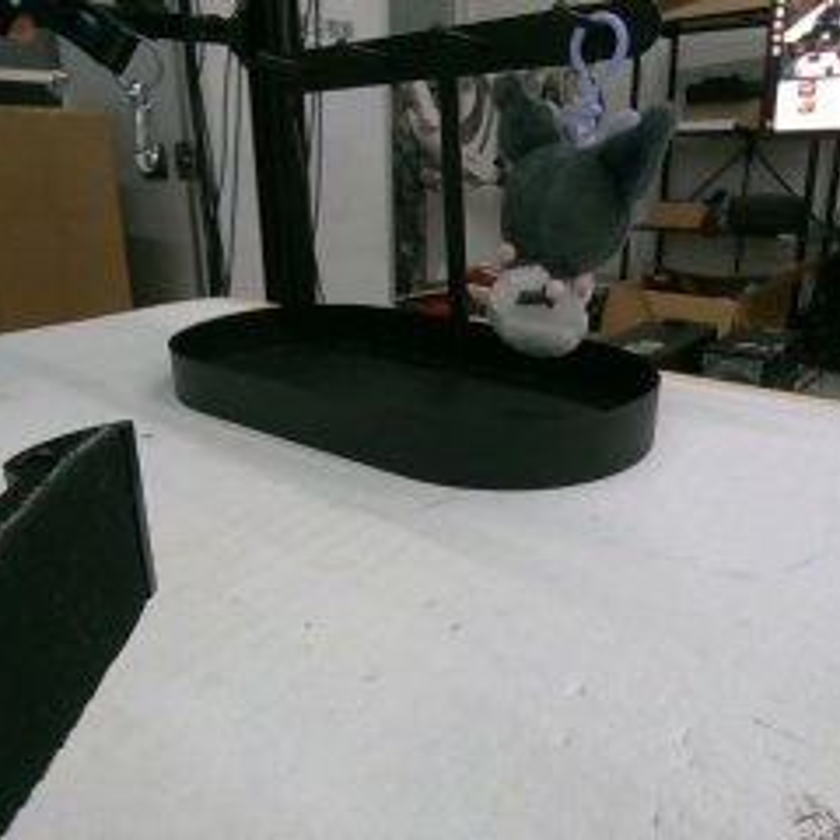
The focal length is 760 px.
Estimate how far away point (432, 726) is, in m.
0.188
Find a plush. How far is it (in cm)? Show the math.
Location: (582, 166)
Edges: (538, 355), (582, 118)
Apparent size = sqrt((582 - 538)^2 + (355 - 118)^2) = 241 px
Real size ≈ 11.8 cm
Depth = focal length * real size / apparent size = 760 * 11.8 / 241 = 37.2 cm
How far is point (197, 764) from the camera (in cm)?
17.7
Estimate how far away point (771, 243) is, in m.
2.837
